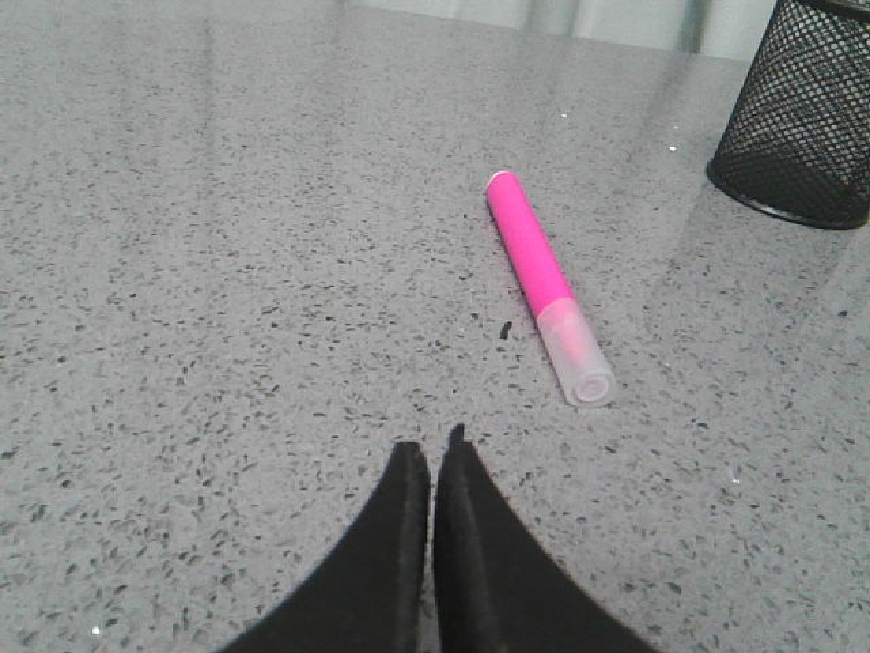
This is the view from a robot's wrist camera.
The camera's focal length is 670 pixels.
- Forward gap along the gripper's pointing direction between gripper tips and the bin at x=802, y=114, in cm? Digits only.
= 22.3
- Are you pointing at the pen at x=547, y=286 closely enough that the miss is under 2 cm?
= No
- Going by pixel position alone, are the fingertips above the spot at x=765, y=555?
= Yes
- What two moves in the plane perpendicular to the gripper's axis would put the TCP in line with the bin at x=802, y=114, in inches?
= 6.8 to the right; 1.7 up
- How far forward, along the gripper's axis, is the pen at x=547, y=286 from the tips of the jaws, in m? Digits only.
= 0.116
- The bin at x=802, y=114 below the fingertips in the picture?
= No
